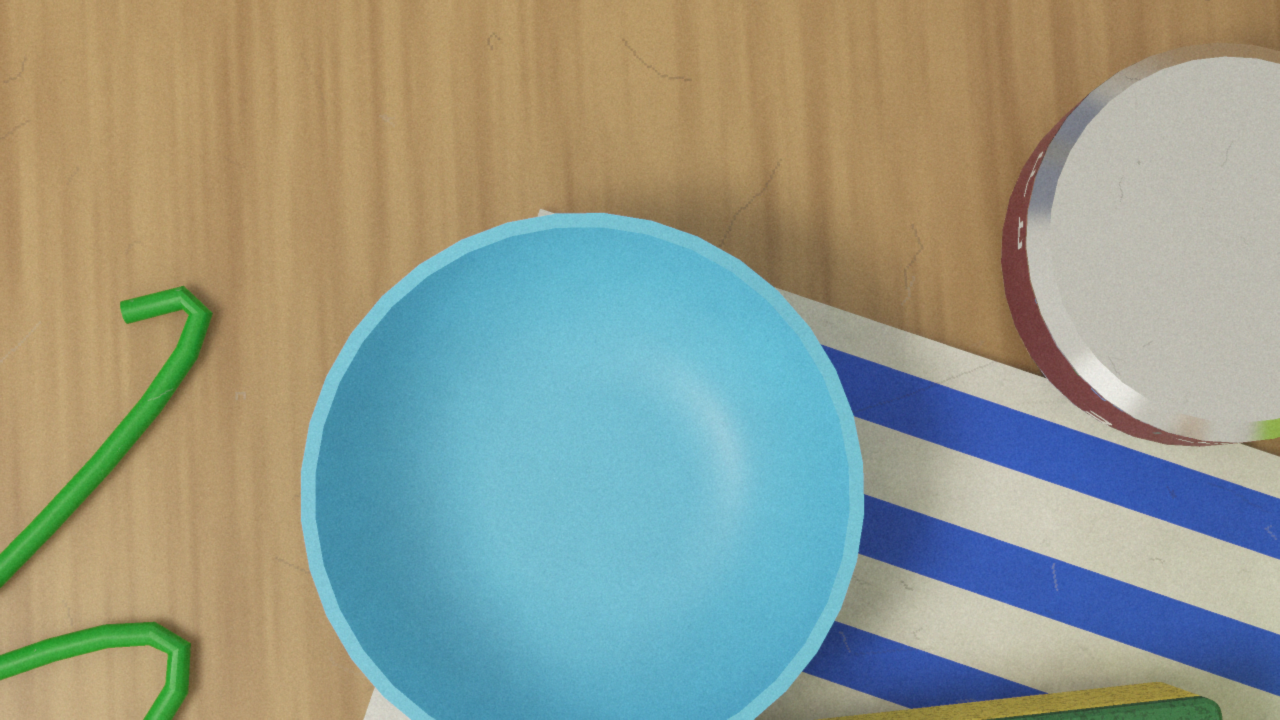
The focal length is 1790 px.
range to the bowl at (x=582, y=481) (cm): 40.1
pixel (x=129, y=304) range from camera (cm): 40.5
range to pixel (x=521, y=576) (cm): 39.9
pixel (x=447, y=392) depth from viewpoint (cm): 39.9
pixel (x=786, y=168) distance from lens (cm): 41.3
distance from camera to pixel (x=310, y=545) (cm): 36.8
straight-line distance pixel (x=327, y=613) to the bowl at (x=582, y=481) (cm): 6.6
